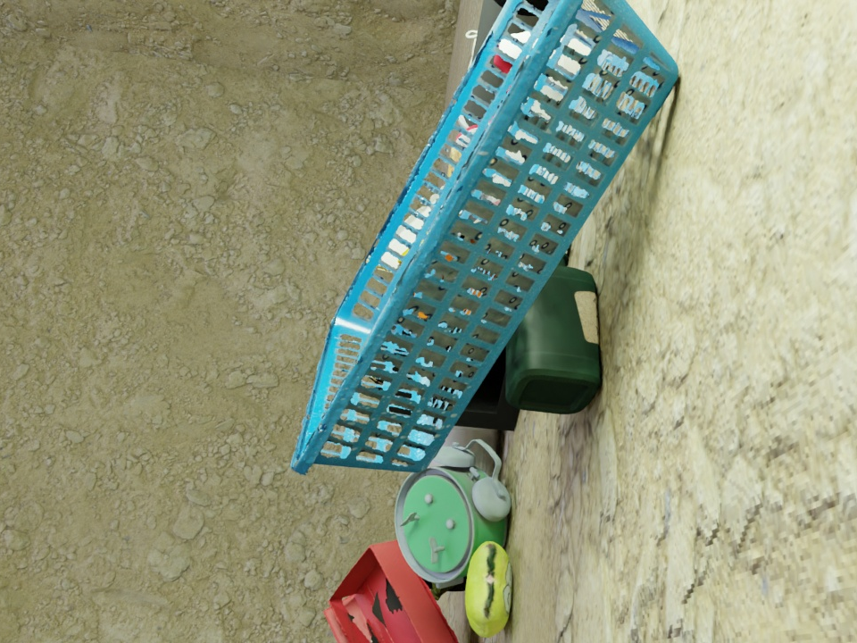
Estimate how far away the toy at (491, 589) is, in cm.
82.2
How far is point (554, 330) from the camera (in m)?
0.57
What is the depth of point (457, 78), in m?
0.68
